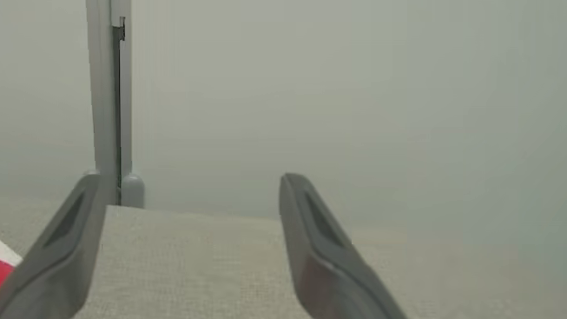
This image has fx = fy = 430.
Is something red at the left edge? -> Yes, at the lower left.
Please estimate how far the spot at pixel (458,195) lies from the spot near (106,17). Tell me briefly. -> Close to 626 millimetres.
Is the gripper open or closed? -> The gripper is open.
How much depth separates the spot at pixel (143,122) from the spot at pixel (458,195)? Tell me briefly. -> Approximately 113 millimetres.
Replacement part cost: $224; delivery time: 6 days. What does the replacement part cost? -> $224
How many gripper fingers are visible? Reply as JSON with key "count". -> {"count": 2}
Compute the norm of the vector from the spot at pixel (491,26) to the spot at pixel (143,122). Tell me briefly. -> 520 millimetres or so.
